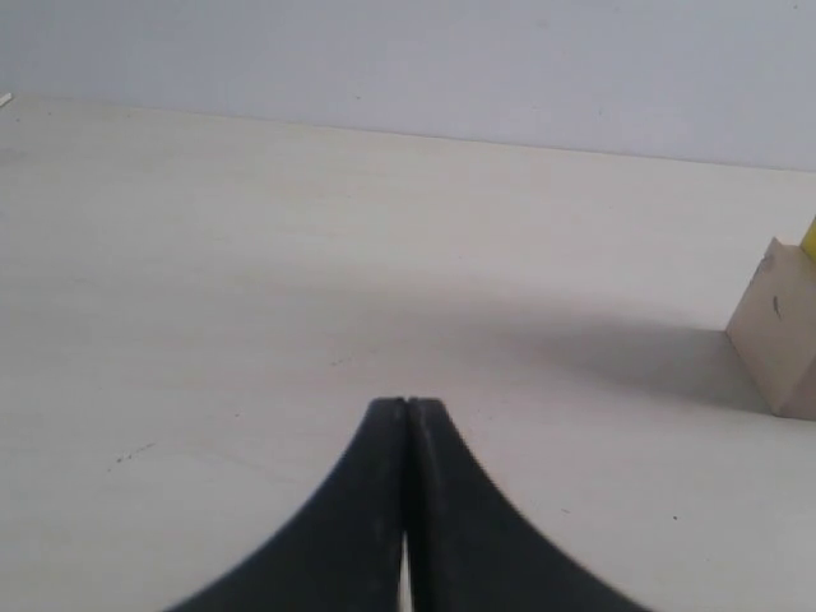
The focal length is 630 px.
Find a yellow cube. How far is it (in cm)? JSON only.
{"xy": [808, 239], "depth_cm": 38.4}
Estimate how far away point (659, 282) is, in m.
0.488
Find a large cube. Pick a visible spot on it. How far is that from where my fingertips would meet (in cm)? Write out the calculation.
Where the fingertips would meet: pixel (413, 444), depth ~ 12.0 cm
Large cube: pixel (778, 334), depth ~ 38.7 cm
Forward = object depth - fingertip depth = 38.7 - 12.0 = 26.7 cm
Right of the fingertips ~ 22.6 cm
Down from the fingertips ~ 0.3 cm
Straight-line distance = sqrt(forward**2 + right**2 + down**2) = sqrt(26.7**2 + 22.6**2 + 0.3**2) = 35.0 cm
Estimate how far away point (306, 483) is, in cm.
31.2
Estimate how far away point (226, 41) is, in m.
0.620
